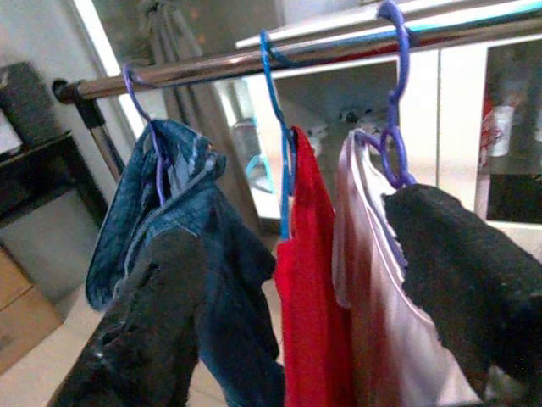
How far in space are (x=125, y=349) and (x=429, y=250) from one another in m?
0.069

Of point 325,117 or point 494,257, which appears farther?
point 325,117

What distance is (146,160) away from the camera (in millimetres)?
438

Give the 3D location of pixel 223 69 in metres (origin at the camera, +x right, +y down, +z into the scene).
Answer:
(-0.039, -0.103, 0.274)

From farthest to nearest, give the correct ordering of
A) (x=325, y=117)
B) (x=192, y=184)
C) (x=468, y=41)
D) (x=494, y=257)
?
(x=325, y=117), (x=192, y=184), (x=468, y=41), (x=494, y=257)

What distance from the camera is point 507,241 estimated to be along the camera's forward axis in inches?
2.74

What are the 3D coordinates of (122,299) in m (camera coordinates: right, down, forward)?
(-0.030, 0.020, 0.068)

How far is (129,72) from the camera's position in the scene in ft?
1.140

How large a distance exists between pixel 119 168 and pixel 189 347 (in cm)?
46.0

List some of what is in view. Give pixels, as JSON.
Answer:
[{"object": "purple hanger", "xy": [391, 127]}, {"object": "white garment", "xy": [373, 305]}]

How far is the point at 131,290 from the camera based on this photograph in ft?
0.229

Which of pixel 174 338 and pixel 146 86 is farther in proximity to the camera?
pixel 146 86

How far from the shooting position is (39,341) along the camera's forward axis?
3.805ft

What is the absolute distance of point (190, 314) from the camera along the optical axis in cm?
8.2

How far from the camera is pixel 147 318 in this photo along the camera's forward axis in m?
0.066

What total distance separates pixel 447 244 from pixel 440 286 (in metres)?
0.010

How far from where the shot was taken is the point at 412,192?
0.305 feet

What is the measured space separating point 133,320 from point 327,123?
829 millimetres
